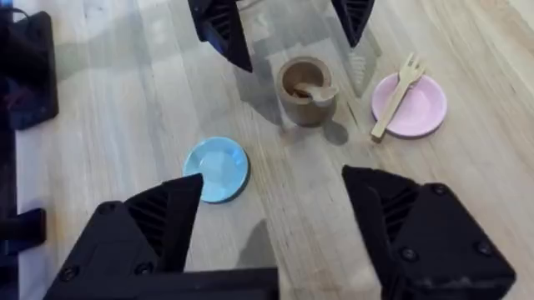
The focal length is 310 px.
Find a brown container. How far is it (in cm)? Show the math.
Position in the image: (304, 69)
Opposite edges: (304, 57), (304, 126)
Size in the image = 126 - 57 = 69 px
Real size ≈ 7.8 cm
Distance from the camera = focal length · real size / size in the image = 310 · 7.8 / 69 = 35.0 cm
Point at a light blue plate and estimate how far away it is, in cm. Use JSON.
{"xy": [215, 159], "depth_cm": 37.0}
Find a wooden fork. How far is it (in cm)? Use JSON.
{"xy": [412, 70], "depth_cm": 34.6}
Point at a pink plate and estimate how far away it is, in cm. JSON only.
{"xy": [420, 116], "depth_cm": 33.9}
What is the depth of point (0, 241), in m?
0.356
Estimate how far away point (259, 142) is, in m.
0.370
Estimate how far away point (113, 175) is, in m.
0.392
